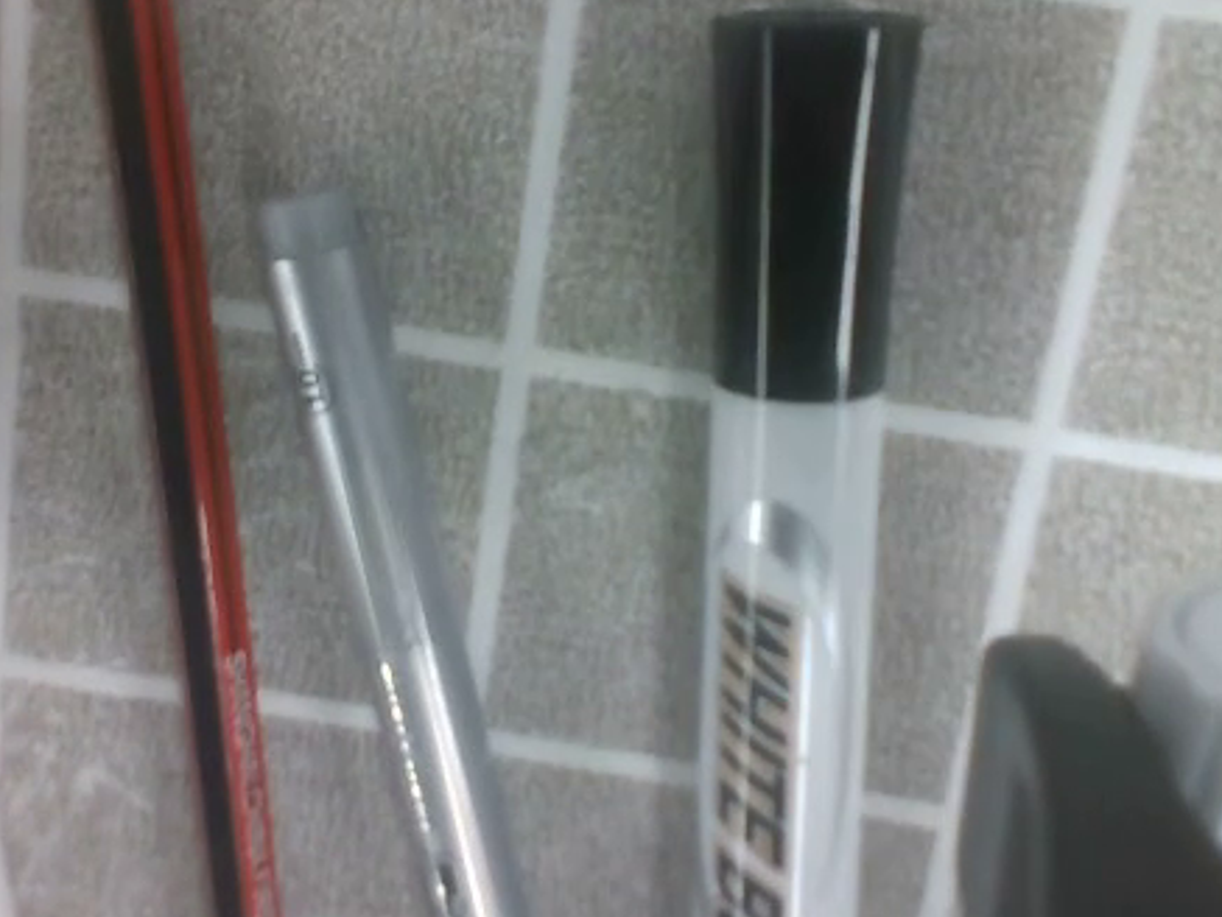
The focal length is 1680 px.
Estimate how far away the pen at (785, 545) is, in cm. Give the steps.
Physical size ≈ 1.4 cm
Opposite edges: (707, 544), (872, 548)
Size in the image = √((872 − 707)² + (548 − 544)²) = 165 px
Distance from the camera = focal length × physical size ÷ size in the image = 1680 × 1.4 ÷ 165 = 14.3 cm
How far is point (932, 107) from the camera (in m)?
0.147
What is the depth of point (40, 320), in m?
0.161
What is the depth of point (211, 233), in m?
0.156
